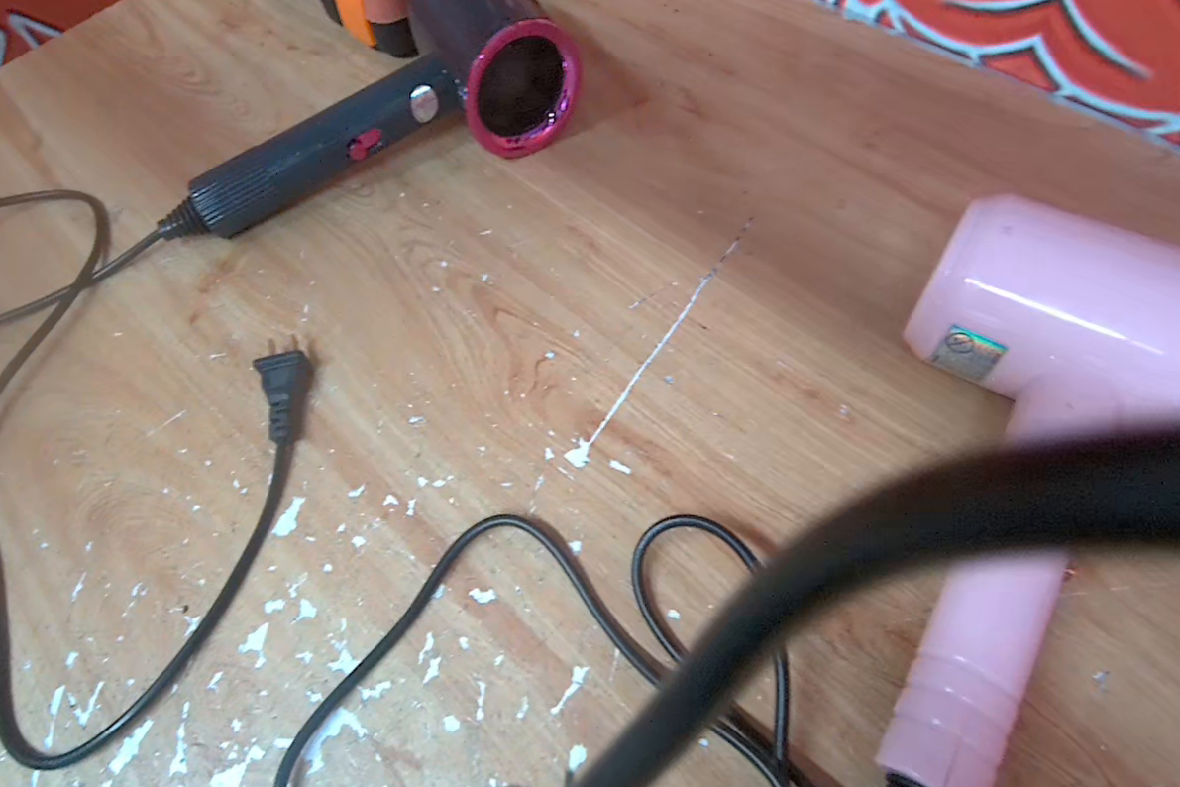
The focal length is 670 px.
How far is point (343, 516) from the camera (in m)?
0.316
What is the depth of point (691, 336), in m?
0.348
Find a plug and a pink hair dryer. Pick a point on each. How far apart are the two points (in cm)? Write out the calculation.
Plug: pixel (283, 368), depth ≈ 34.2 cm
Pink hair dryer: pixel (1116, 330), depth ≈ 25.7 cm
Offset in the image plane ≈ 35.6 cm
Depth offset = 34.2 − 25.7 = 8.5 cm
Distance = √(offset in the image plane² + depth offset²) = √(35.6² + 8.5²) = 36.6 cm
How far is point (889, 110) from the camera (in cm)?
41.6
